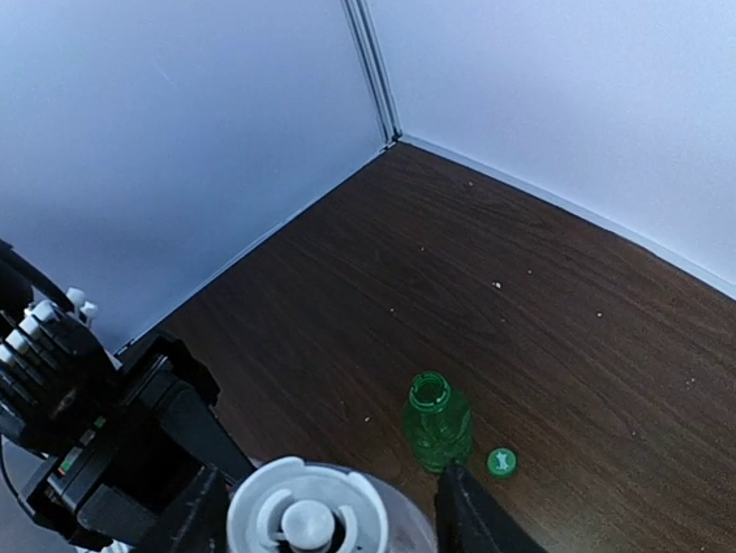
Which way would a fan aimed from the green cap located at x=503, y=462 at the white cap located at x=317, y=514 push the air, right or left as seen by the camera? left
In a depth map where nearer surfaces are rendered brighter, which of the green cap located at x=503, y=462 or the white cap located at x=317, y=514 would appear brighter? the white cap
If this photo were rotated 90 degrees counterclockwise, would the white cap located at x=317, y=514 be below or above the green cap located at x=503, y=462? below
